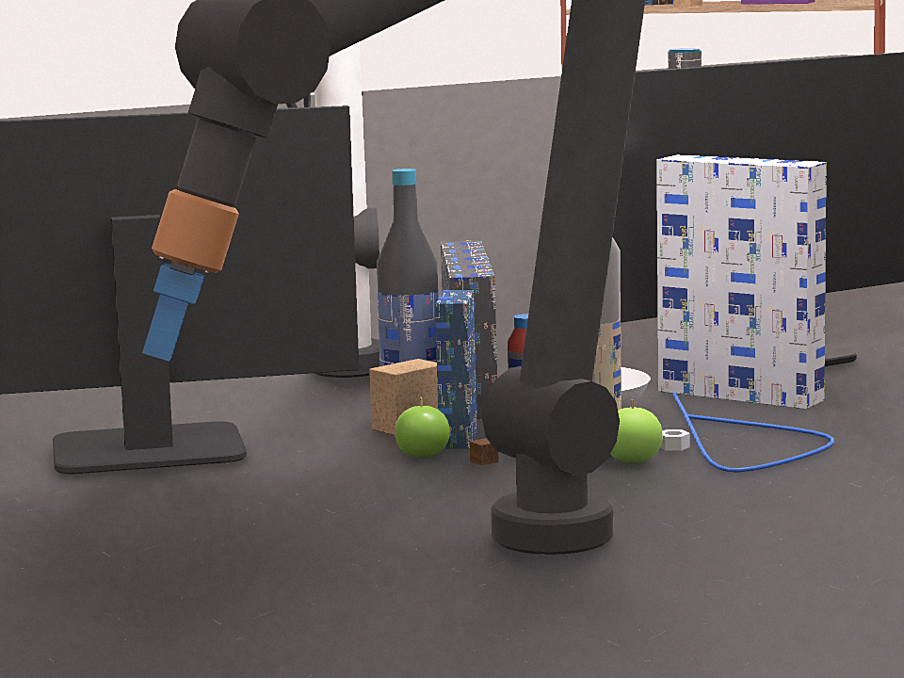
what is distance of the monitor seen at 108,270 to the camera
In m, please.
2.4 metres
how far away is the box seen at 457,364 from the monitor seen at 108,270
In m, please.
0.4 metres
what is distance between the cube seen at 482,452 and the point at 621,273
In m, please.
0.5 metres
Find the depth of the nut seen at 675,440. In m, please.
2.4 metres
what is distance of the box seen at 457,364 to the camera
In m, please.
2.4 metres
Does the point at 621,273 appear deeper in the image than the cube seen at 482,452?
yes
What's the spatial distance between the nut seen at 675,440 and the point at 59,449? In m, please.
0.7 metres
